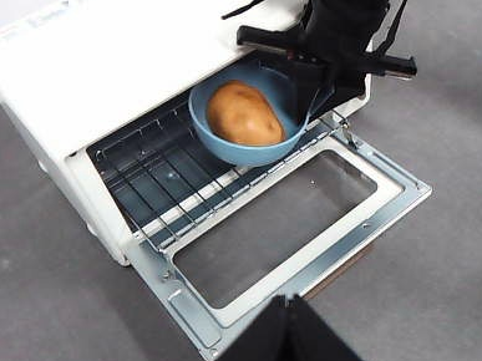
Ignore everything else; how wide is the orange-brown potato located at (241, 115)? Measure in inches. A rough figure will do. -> Looks like 3 in.
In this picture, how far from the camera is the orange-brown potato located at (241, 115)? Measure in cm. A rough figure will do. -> Roughly 55 cm from the viewpoint.
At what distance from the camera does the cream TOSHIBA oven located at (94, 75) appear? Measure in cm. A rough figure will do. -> Close to 50 cm.
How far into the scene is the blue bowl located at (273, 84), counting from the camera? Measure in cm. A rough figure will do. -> Around 59 cm.
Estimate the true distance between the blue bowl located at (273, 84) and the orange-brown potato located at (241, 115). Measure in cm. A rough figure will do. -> Around 6 cm, point to point.
